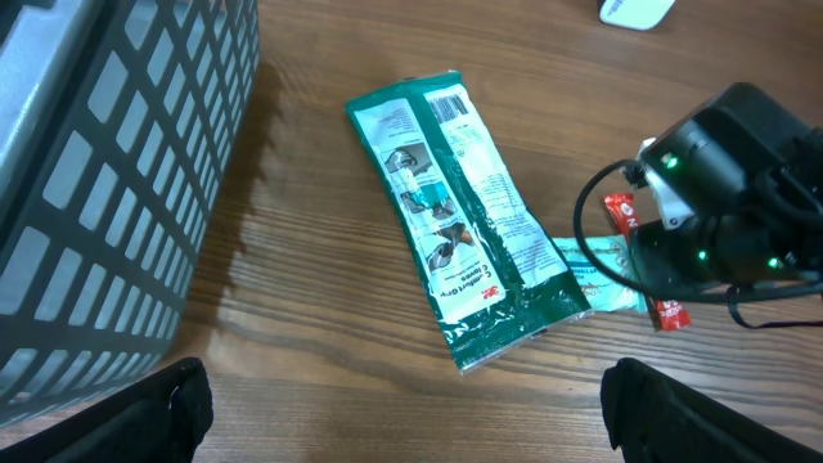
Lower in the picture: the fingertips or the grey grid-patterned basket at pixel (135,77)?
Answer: The fingertips
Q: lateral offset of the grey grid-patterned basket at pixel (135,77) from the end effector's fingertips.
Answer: Left: 5.0 in
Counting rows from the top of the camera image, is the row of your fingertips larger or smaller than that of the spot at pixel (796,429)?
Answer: Smaller
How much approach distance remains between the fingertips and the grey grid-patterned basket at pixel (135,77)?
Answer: 5.1 in
